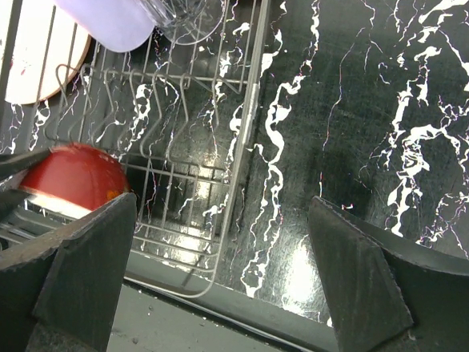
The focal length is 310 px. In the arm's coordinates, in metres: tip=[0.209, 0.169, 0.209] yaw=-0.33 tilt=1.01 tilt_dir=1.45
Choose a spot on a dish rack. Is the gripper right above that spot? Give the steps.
Dish rack: pixel (235, 151)
Going straight down, the gripper lands at: (279, 198)
Error right in the image ≈ -0.046 m
Error up in the image ≈ 0.052 m
Image right, in the arm's axes = (cos(yaw), sin(yaw)) = (cos(-0.33), sin(-0.33)) = (0.946, -0.324)
Image up, in the arm's axes = (-sin(yaw), cos(yaw)) = (0.324, 0.946)
Move = error right × image right + error up × image up = -0.046 × (0.946, -0.324) + 0.052 × (0.324, 0.946) = (-0.027, 0.064) m
New position = tip + move = (0.209, 0.169) + (-0.027, 0.064) = (0.182, 0.233) m
Distance to move = √((-0.027)² + 0.064²) = 0.069 m
Lined up (within 0.02 m)? 0.069 ≥ 0.02, so no
